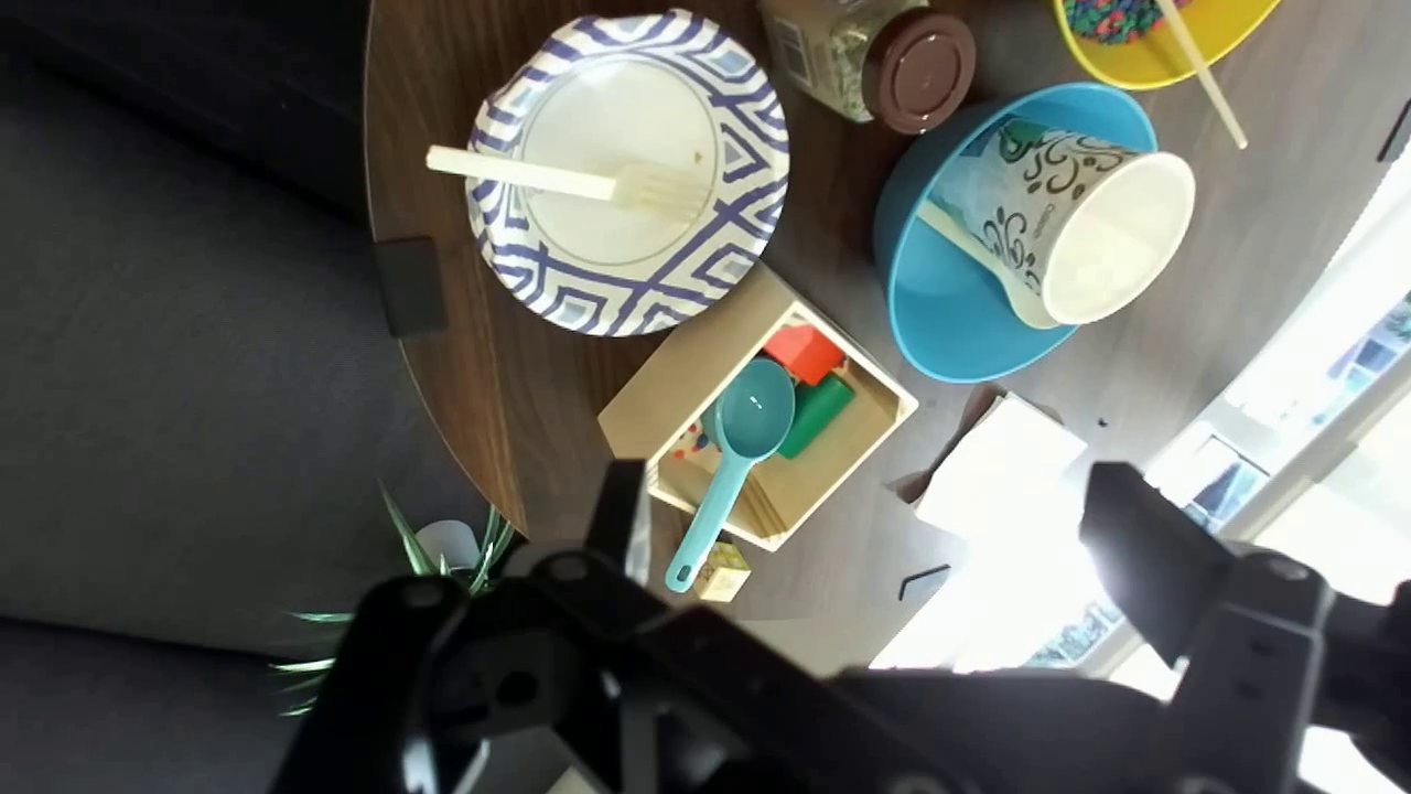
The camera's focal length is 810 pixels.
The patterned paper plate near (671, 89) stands 4.2 cm high.
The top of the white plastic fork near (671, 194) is 4.5 cm above the tabletop.
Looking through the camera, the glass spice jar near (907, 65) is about 30.0 cm away.
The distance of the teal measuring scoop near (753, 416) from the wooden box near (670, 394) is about 6.2 cm.
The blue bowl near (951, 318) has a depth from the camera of 51.5 cm.
